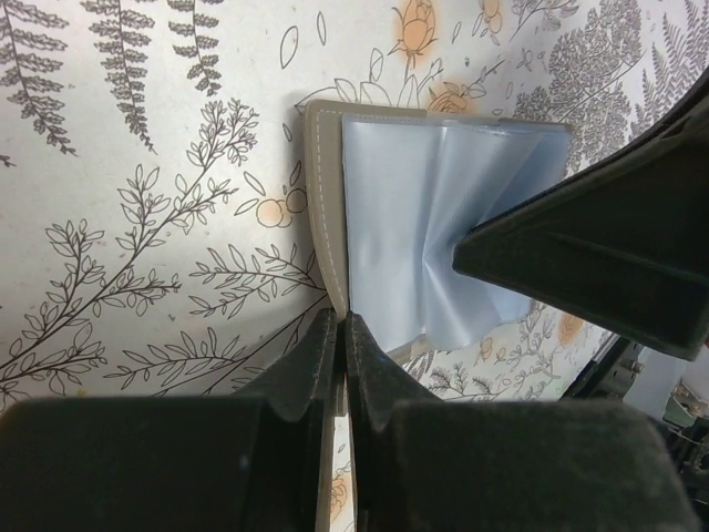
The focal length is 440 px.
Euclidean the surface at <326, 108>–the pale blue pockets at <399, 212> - 5cm.
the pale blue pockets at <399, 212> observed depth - 17cm.
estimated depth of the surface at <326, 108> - 14cm.
